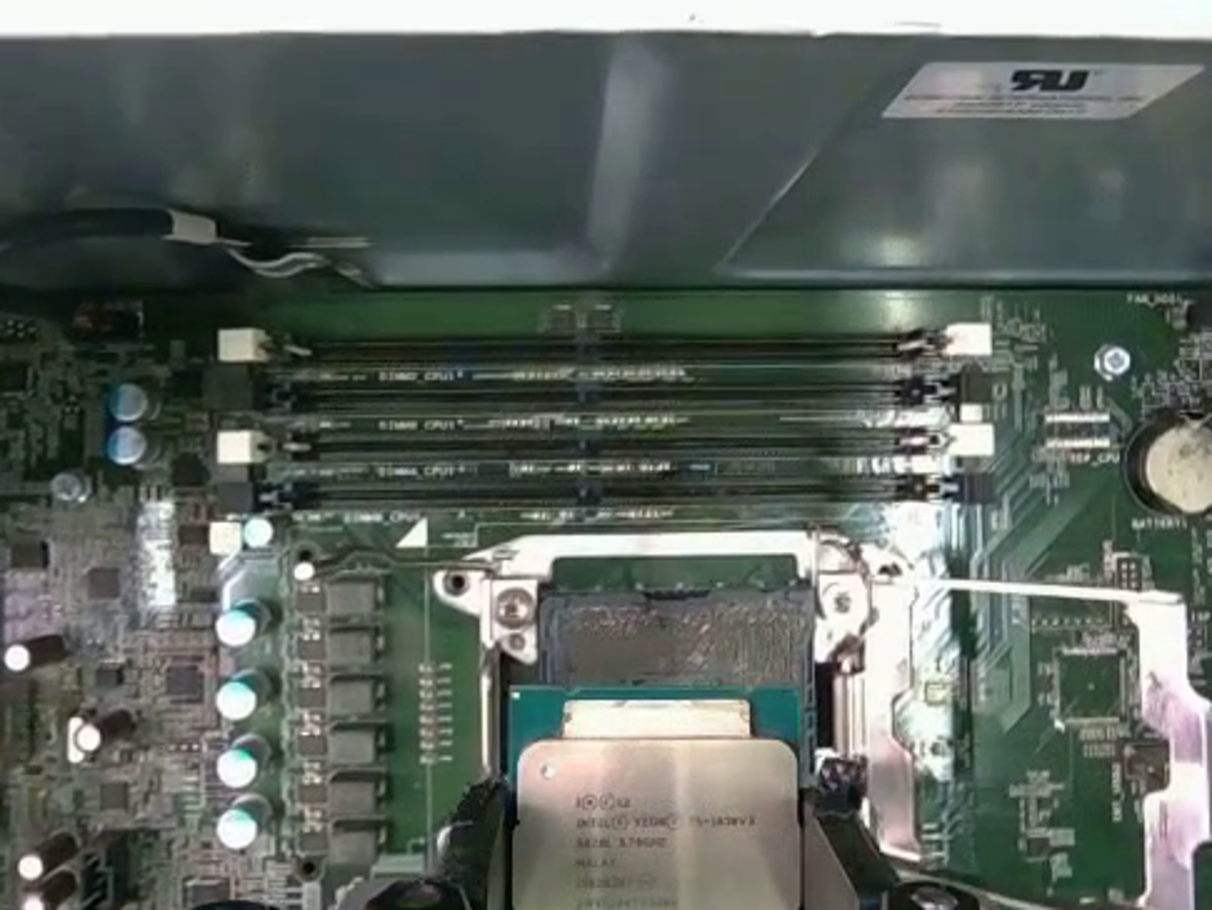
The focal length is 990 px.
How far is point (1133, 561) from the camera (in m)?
0.220
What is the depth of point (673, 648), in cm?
21.3
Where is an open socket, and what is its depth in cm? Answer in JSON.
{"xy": [673, 633], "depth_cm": 21.3}
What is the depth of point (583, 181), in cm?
14.7
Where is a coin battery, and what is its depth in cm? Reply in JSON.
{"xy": [1178, 466], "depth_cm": 21.5}
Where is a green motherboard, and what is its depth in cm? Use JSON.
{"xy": [1053, 683], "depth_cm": 21.9}
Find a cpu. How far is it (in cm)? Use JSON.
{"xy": [658, 866], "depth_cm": 14.9}
